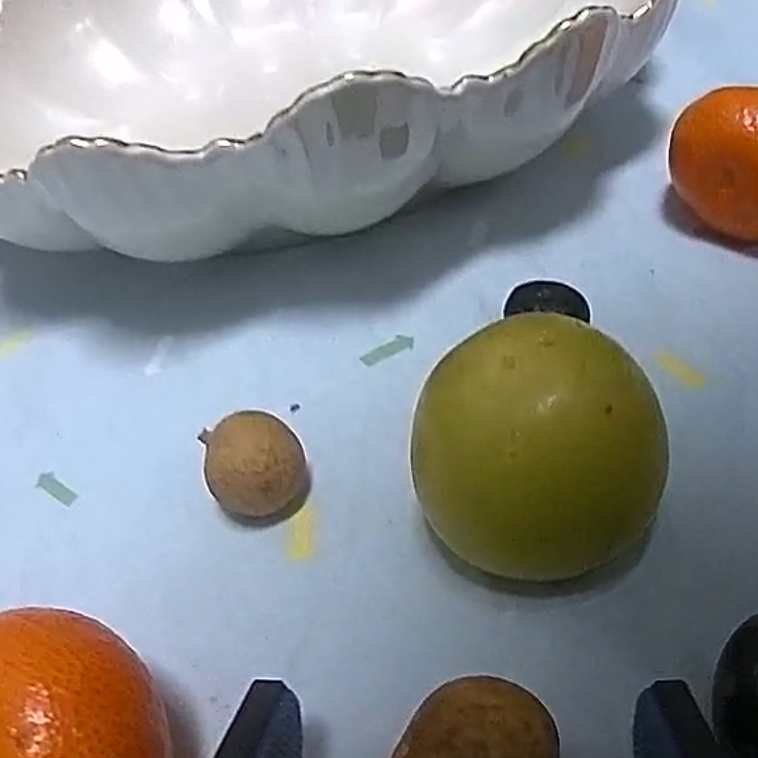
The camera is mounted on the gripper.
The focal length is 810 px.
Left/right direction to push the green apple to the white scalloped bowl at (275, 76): left.
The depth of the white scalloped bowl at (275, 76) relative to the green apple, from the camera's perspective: farther.
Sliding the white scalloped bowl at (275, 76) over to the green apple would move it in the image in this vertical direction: down.
